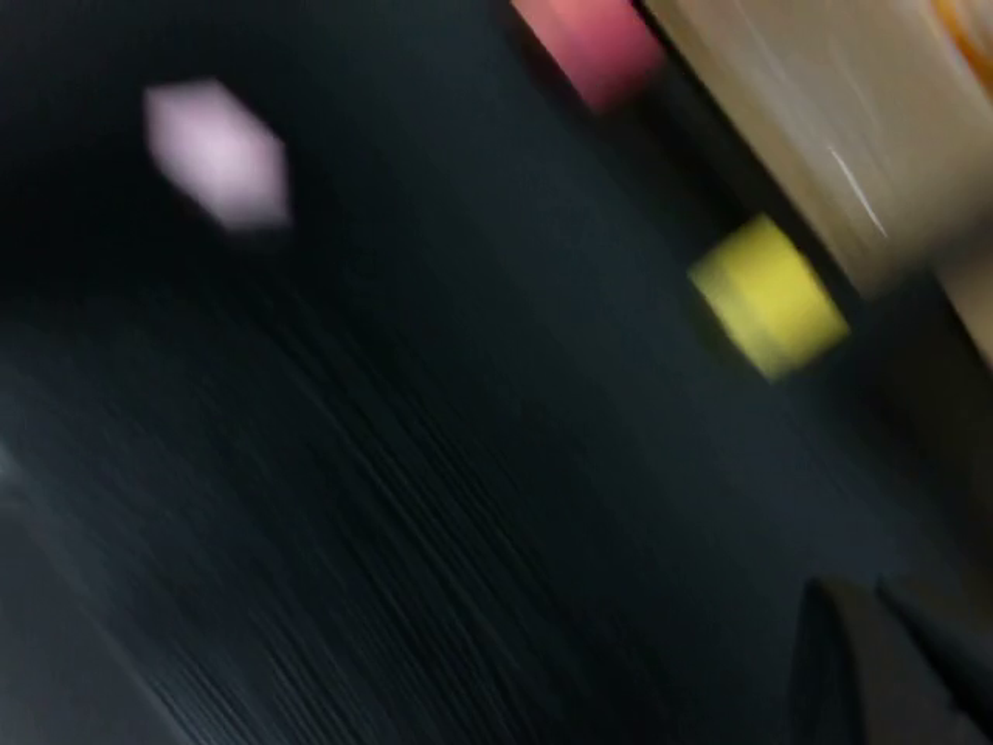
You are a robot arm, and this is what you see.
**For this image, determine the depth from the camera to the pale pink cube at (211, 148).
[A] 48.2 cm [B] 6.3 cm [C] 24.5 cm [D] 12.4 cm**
A

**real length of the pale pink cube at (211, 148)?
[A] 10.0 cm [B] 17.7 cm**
A

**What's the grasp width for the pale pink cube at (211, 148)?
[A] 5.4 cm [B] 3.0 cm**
A

